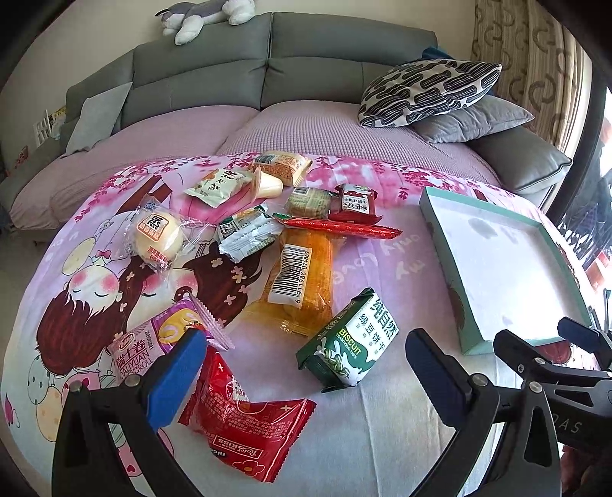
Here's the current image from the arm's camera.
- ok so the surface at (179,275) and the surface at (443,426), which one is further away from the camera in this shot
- The surface at (179,275)
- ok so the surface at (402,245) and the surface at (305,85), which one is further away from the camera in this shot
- The surface at (305,85)
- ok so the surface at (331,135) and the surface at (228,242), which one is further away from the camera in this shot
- The surface at (331,135)
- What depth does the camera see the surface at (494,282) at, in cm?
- Approximately 21.7 cm
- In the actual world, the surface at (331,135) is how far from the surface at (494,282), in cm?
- Approximately 42.3 cm
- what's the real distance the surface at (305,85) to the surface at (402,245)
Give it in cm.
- Approximately 84.7 cm
